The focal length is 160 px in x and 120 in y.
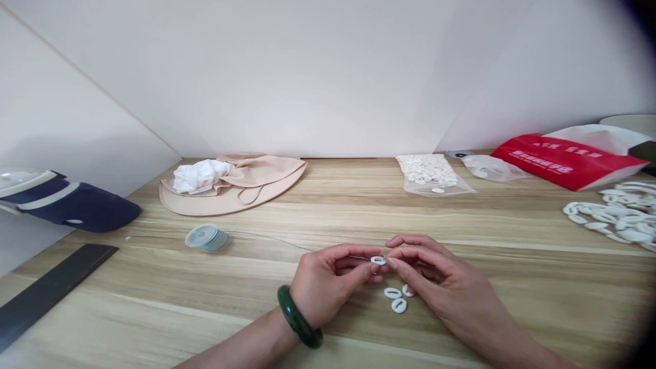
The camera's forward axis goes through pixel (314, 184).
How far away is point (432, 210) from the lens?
0.287 metres

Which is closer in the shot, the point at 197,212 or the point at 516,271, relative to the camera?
the point at 516,271

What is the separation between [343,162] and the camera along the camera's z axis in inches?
17.31

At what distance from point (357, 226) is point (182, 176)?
429 mm

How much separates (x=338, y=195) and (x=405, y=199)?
0.131 m

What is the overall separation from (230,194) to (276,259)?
23.2 cm

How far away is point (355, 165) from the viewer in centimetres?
42.5

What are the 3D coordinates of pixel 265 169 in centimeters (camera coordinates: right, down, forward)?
(-13.0, -5.1, 42.5)

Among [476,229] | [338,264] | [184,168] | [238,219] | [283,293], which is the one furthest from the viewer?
[184,168]

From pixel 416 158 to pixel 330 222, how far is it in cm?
28.0

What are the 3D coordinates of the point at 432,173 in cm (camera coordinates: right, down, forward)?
(25.5, -3.1, 34.7)

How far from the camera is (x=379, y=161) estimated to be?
429 mm

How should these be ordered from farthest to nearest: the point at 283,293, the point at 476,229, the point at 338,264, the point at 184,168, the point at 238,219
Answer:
the point at 184,168 → the point at 238,219 → the point at 476,229 → the point at 338,264 → the point at 283,293

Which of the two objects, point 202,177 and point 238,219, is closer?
point 238,219

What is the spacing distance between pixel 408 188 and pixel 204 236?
379mm

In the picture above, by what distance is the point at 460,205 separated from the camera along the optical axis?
287 millimetres

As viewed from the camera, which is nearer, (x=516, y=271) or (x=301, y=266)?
(x=301, y=266)

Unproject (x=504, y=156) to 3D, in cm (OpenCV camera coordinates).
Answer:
(41.4, -7.9, 34.8)

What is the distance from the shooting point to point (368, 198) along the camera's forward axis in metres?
0.327

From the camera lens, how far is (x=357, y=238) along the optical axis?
261 millimetres

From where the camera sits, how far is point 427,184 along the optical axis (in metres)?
0.333

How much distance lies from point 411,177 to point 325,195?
193 millimetres

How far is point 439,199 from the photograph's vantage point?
302 millimetres
